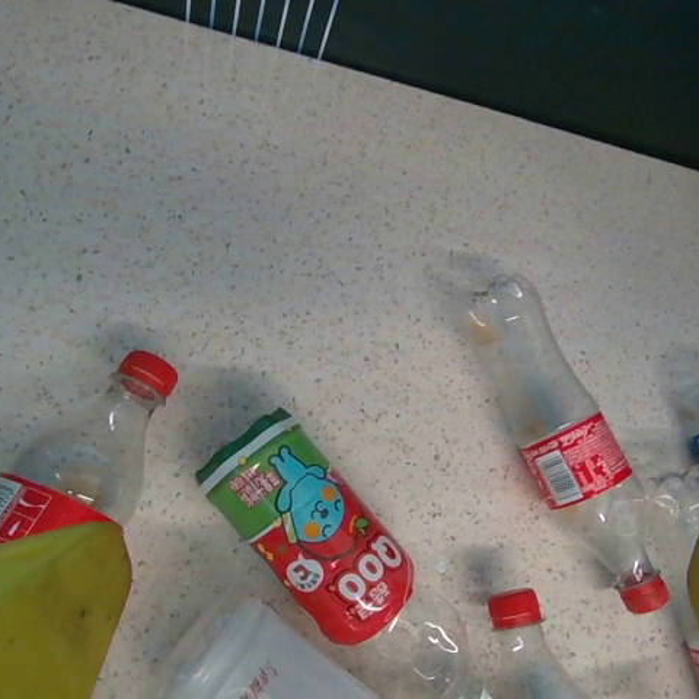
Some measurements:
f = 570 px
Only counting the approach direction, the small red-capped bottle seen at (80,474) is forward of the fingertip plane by 136 millimeters.
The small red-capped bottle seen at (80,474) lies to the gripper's left.
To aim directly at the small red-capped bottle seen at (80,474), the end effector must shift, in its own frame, down.
